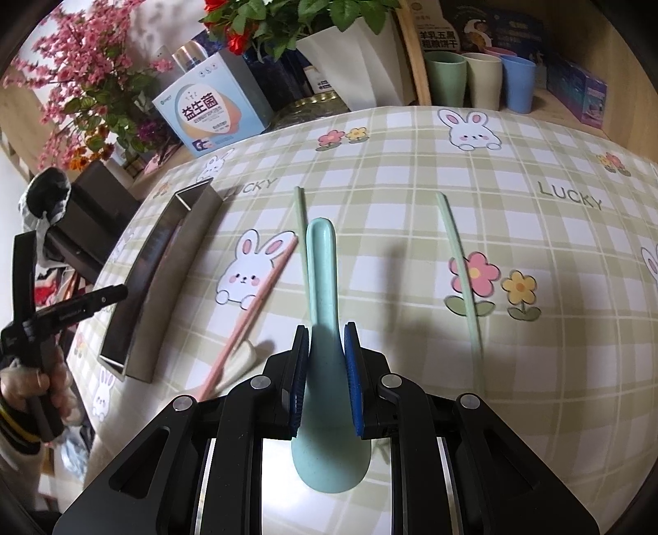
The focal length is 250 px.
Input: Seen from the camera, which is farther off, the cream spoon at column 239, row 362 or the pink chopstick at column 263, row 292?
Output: the pink chopstick
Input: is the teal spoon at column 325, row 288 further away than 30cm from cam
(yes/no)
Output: no
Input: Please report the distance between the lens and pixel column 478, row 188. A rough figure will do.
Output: 21cm
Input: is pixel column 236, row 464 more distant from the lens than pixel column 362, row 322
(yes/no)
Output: no
